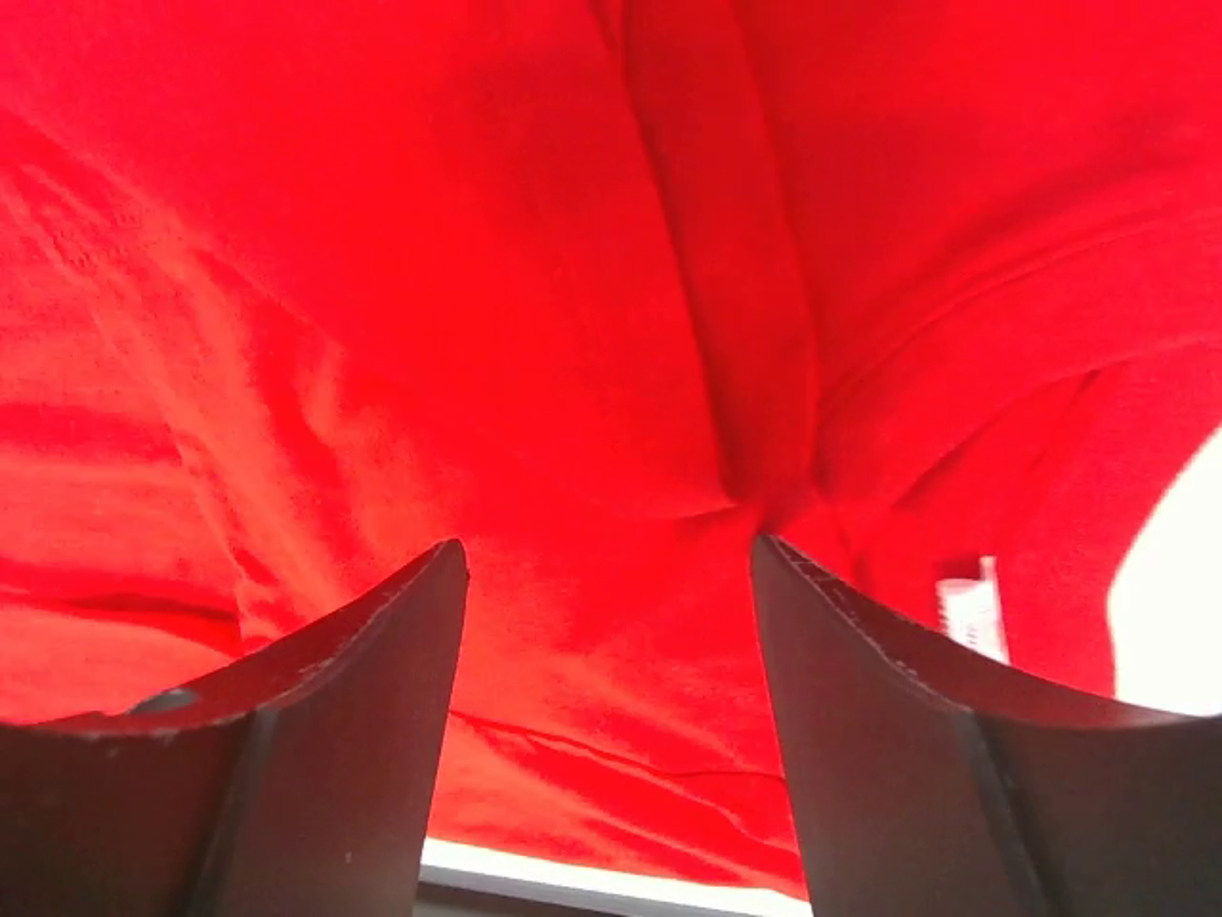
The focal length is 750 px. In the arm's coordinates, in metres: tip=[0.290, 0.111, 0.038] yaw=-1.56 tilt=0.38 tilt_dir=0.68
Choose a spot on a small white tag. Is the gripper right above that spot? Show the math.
Small white tag: at (969, 602)
Spot straight below the gripper: (627, 503)
Gap right in the image ≈ 0.072 m
Gap up in the image ≈ -0.008 m
Image right, in the arm's axes = (cos(yaw), sin(yaw)) = (cos(-1.56), sin(-1.56)) = (0.011, -1.000)
Image up, in the arm's axes = (-sin(yaw), cos(yaw)) = (1.000, 0.011)
Move = gap right × image right + gap up × image up = 0.072 × (0.011, -1.000) + (-0.008) × (1.000, 0.011) = (-0.007, -0.072) m
Target = tip + move = (0.290, 0.111) + (-0.007, -0.072) = (0.283, 0.039) m
Length of the move = √((-0.007)² + (-0.072)²) = 0.072 m
Lined up (within 0.02 m)? 0.072 ≥ 0.02, so no
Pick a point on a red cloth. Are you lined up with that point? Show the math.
Red cloth: at (596, 291)
Spot straight below the gripper: (627, 503)
Gap right in the image ≈ -0.005 m
Gap up in the image ≈ 0.049 m
Image right, in the arm's axes = (cos(yaw), sin(yaw)) = (cos(-1.56), sin(-1.56)) = (0.011, -1.000)
Image up, in the arm's axes = (-sin(yaw), cos(yaw)) = (1.000, 0.011)
Move = gap right × image right + gap up × image up = -0.005 × (0.011, -1.000) + 0.049 × (1.000, 0.011) = (0.049, 0.006) m
Target = tip + move = (0.290, 0.111) + (0.049, 0.006) = (0.339, 0.117) m
Length of the move = √(0.049² + 0.006²) = 0.049 m
Lined up (within 0.02 m)? 0.049 ≥ 0.02, so no
